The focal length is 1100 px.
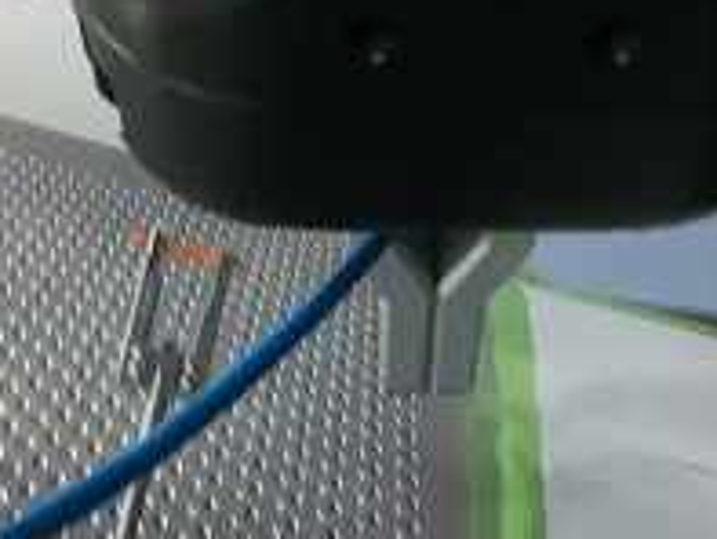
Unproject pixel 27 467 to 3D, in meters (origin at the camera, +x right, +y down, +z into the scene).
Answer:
(-0.150, 0.090, 0.498)

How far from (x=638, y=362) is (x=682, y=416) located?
0.206 ft

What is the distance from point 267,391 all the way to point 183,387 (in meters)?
0.20

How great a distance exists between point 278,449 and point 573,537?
16.1cm

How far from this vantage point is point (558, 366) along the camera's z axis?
74.6cm

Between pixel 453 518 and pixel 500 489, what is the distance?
0.147ft

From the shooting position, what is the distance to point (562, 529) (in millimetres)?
578

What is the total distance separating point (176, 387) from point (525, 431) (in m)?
0.30

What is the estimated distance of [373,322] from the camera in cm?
72.0

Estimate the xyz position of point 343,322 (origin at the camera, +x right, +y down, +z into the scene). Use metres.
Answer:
(-0.009, 0.034, 0.708)

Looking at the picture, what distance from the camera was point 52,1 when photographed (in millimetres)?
1236

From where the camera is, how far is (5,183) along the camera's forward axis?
74.3 centimetres

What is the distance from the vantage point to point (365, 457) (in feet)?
1.91

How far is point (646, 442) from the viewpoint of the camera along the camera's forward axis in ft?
2.26

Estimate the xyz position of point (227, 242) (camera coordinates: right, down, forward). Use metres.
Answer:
(-0.090, -0.019, 0.759)

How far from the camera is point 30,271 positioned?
0.65 m

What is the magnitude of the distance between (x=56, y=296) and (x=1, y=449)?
14.7 cm

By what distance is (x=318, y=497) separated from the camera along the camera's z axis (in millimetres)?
541
